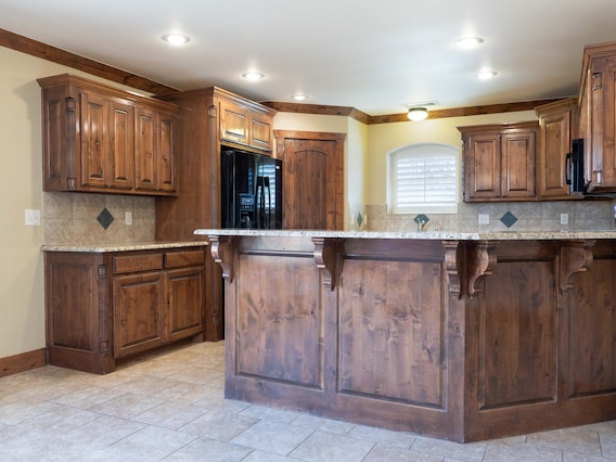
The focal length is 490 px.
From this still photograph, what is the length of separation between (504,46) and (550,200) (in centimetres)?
205

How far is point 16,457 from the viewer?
2358 millimetres

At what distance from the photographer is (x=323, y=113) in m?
5.98

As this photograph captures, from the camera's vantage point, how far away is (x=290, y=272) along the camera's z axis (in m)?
2.95

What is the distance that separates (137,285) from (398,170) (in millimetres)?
3861

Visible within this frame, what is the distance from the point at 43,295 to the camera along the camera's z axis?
3913 mm

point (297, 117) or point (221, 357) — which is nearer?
point (221, 357)

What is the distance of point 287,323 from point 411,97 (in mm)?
3517

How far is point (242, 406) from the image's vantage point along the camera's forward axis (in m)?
3.02

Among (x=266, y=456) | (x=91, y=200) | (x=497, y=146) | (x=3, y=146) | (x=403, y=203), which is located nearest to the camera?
(x=266, y=456)

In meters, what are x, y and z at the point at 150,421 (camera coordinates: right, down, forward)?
(-0.90, 1.09, 2.79)

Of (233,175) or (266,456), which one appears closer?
(266,456)

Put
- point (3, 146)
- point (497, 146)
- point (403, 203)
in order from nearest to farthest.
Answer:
point (3, 146) → point (497, 146) → point (403, 203)

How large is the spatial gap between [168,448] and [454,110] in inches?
200

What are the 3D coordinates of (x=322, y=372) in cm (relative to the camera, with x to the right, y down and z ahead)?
(9, 83, 285)

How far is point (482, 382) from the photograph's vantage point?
8.36ft

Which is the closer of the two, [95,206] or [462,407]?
[462,407]

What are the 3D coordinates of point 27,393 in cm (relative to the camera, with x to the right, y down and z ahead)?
(-186, 108, 326)

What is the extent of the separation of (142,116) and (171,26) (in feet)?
3.72

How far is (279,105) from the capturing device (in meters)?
5.83

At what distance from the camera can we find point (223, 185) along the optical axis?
4.75 metres

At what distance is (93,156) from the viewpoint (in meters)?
3.94

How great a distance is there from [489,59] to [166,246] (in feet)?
10.5
